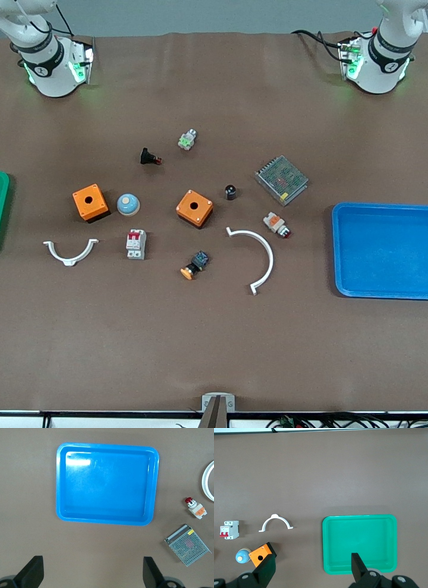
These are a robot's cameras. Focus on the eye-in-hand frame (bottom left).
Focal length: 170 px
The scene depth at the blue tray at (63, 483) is 58 centimeters.
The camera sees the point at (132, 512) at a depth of 61 centimeters.
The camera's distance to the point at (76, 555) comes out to 65 centimeters.
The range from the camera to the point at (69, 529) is 62 centimeters.
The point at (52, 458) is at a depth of 57 centimeters.
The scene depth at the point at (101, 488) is 59 centimeters.
